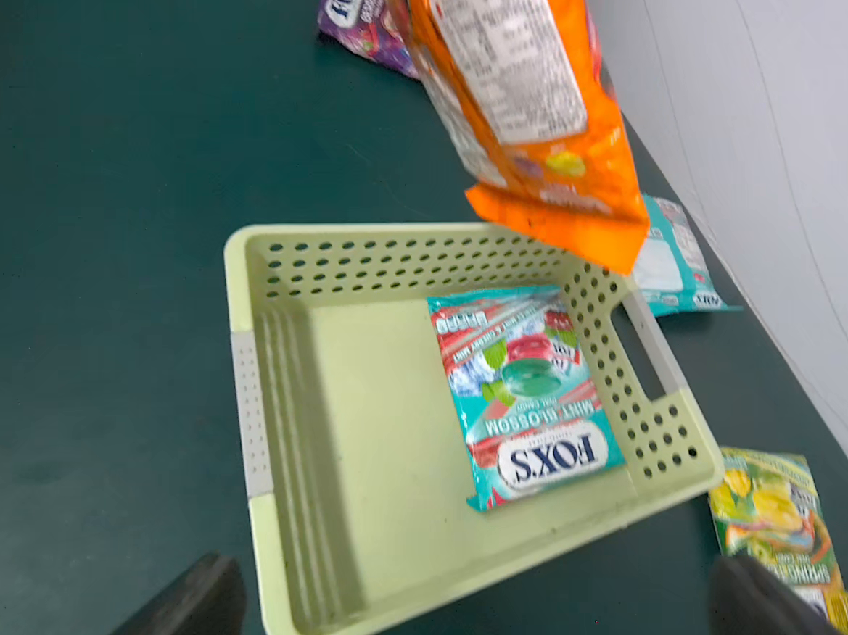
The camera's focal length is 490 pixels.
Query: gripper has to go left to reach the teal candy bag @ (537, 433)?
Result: No
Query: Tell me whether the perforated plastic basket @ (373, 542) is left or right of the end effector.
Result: Pretty sure it's left.
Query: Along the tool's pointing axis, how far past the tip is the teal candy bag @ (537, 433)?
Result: 23.7 centimetres or so.
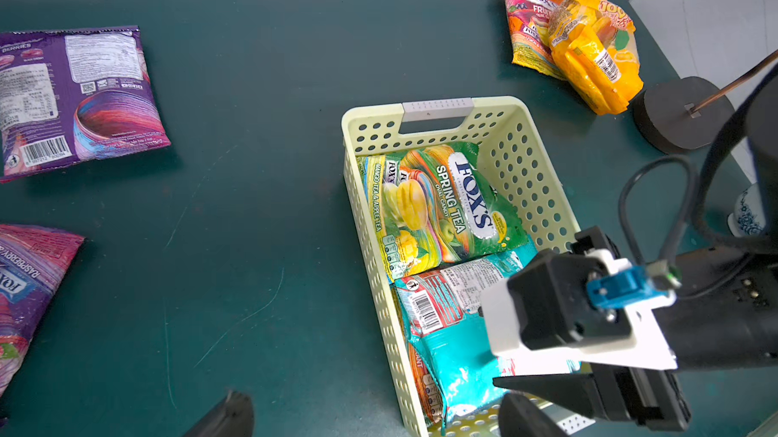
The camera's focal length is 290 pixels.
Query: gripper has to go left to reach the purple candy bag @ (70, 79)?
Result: Yes
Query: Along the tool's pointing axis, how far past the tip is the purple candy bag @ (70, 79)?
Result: 26.3 centimetres or so.
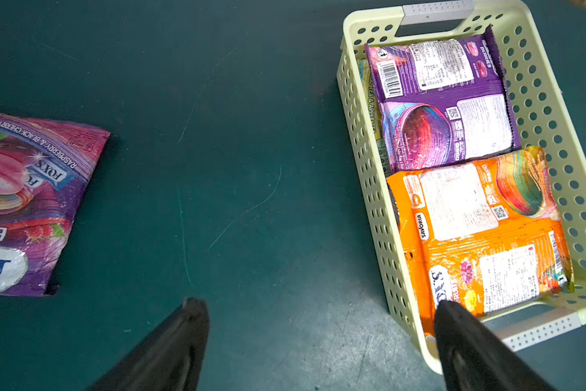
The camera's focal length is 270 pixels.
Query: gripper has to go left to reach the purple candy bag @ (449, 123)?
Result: No
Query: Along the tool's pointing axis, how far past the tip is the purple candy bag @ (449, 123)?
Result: 18.5 centimetres or so.
